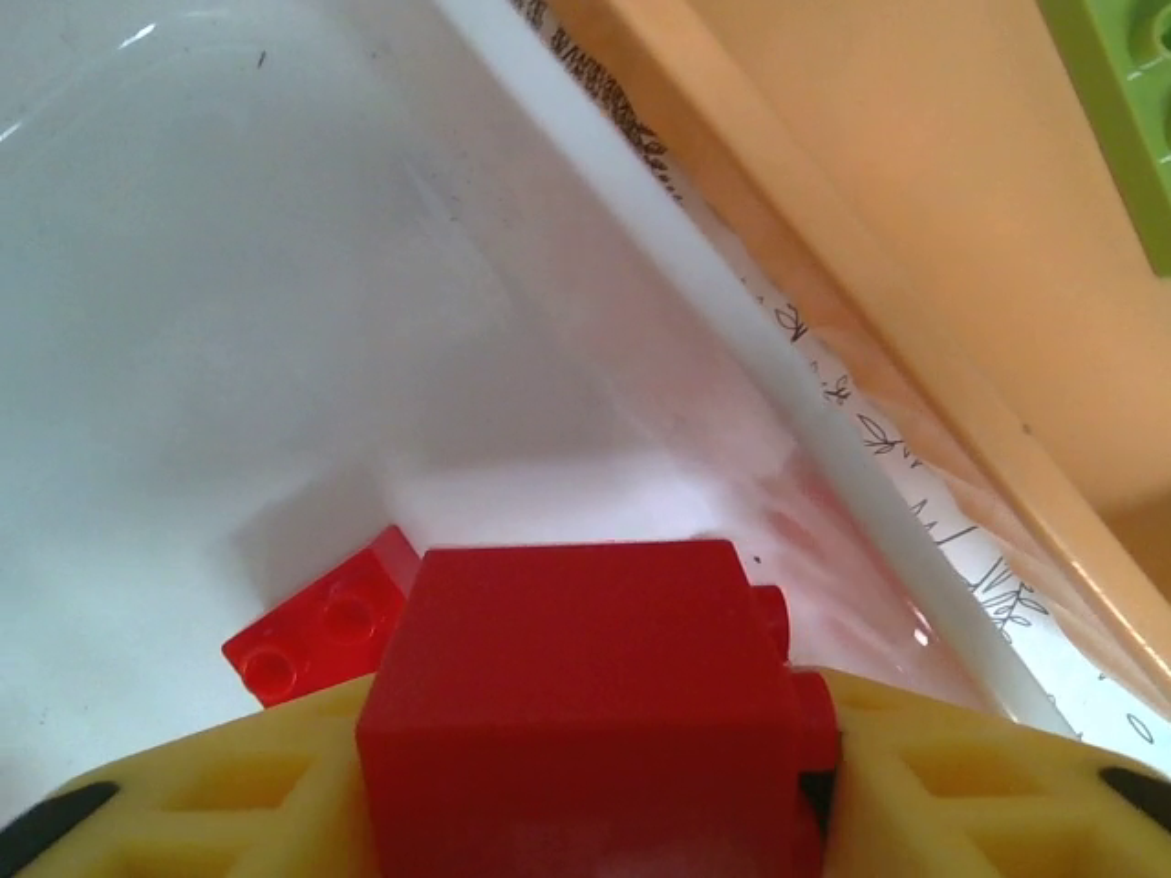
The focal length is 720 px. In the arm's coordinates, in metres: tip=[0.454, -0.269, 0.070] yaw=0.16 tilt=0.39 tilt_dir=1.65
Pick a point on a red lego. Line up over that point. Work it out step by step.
Red lego: at (586, 677)
Where the gripper would land: (605, 700)
Offset right in the picture ≈ -0.003 m
Offset up in the picture ≈ 0.015 m
Picture right, in the arm's axes = (cos(yaw), sin(yaw)) = (cos(0.16), sin(0.16)) = (0.987, 0.159)
Picture up, in the arm's axes = (-sin(yaw), cos(yaw)) = (-0.159, 0.987)
Move = offset right · picture right + offset up · picture up = -0.003 · (0.987, 0.159) + 0.015 · (-0.159, 0.987) = (-0.005, 0.014) m
Goal = tip + move = (0.454, -0.269) + (-0.005, 0.014) = (0.449, -0.255) m
Length of the move = √((-0.005)² + 0.014²) = 0.015 m
Lined up to begin with (within 0.02 m)? 0.015 < 0.02, so yes
